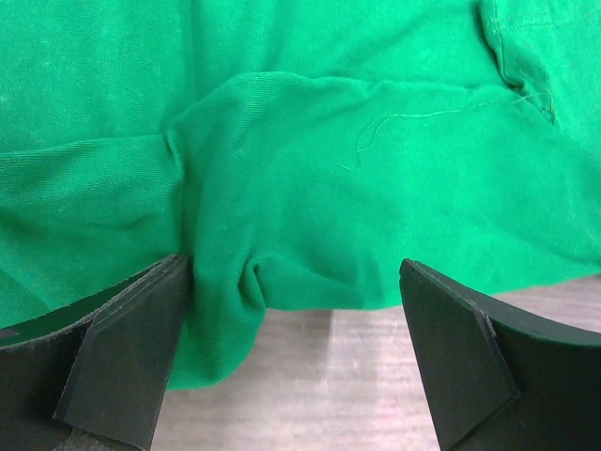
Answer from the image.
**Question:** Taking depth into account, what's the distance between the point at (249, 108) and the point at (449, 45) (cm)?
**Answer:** about 12.6 centimeters

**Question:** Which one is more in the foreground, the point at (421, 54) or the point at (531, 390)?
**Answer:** the point at (531, 390)

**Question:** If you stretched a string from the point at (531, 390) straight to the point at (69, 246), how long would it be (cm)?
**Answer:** about 14.2 centimeters

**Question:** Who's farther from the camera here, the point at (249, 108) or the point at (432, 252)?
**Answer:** the point at (432, 252)

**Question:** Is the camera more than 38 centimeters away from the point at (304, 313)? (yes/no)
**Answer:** no

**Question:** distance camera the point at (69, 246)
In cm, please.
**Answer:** about 13.0 centimeters

